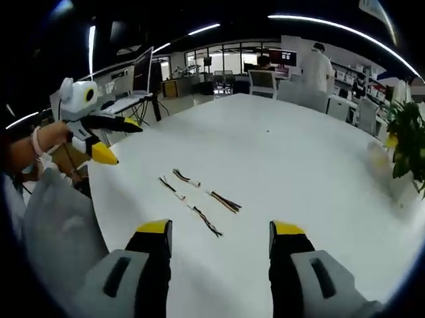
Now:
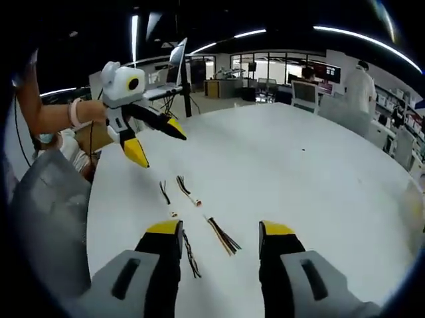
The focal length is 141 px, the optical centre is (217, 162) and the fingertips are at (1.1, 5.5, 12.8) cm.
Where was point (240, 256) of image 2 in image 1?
[242, 215]
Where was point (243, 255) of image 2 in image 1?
[244, 214]
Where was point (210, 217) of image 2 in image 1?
[212, 191]
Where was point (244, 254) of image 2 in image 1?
[244, 213]
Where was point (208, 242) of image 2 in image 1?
[217, 209]
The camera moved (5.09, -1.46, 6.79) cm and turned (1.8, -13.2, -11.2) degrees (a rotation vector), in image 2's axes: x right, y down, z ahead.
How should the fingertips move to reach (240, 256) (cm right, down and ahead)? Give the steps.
Match in image 1: (242, 215)
Lens distortion: too large to triangulate
Depth: about 15.7 cm
Right of the camera: about 3.2 cm
Down from the camera: about 12.8 cm
Offset = (right, down, depth) - fingertips = (3.2, 12.8, 15.7) - (1.1, 5.5, 12.8) = (2.1, 7.3, 2.9) cm
Between the fingers? no
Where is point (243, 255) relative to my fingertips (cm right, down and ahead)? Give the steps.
Match in image 1: (244, 214)
Lens distortion: too large to triangulate
Depth: about 15.9 cm
Right of the camera: about 3.6 cm
Down from the camera: about 12.8 cm
Offset = (right, down, depth) - fingertips = (3.6, 12.8, 15.9) - (1.1, 5.5, 12.8) = (2.5, 7.3, 3.1) cm
Between the fingers? no
